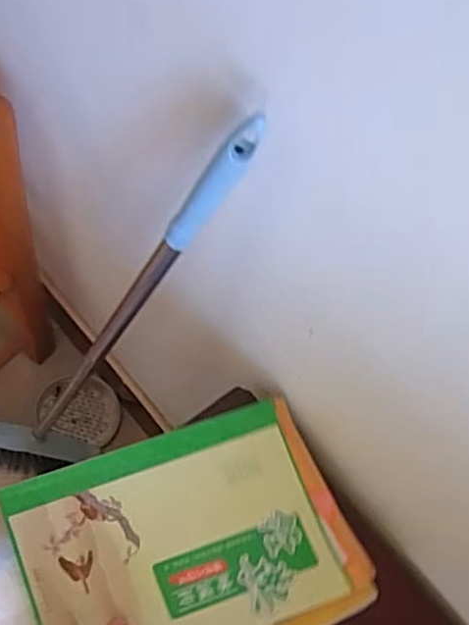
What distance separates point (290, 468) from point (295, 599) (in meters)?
0.117

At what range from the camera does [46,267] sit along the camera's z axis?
1.099 metres

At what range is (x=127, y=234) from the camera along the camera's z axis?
75.3 cm

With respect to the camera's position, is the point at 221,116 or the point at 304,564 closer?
the point at 221,116

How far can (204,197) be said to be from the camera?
48.3cm

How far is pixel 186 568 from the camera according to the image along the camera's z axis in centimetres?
55.6

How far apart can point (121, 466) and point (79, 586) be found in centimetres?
11.0

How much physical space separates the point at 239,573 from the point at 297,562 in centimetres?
5.2

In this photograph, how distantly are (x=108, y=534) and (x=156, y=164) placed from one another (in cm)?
34.4

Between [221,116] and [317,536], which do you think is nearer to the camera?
[221,116]

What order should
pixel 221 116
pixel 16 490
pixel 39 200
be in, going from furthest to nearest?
pixel 39 200 → pixel 16 490 → pixel 221 116

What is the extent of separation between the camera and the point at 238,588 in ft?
1.817

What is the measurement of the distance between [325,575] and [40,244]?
28.24 inches

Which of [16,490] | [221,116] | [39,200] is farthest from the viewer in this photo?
[39,200]

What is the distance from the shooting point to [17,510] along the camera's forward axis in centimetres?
54.9

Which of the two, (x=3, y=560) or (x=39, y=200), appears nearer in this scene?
(x=3, y=560)

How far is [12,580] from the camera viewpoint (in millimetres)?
535

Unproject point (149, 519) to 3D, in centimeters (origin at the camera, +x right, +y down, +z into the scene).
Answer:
(-7.4, 18.3, 57.2)

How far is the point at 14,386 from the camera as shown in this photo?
118.0 cm

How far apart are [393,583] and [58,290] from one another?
715mm

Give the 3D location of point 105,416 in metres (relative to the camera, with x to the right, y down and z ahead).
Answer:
(-0.224, 0.181, 1.148)

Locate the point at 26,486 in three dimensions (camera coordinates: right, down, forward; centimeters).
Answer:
(-18.1, 15.0, 55.8)

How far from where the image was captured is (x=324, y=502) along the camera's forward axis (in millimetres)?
604
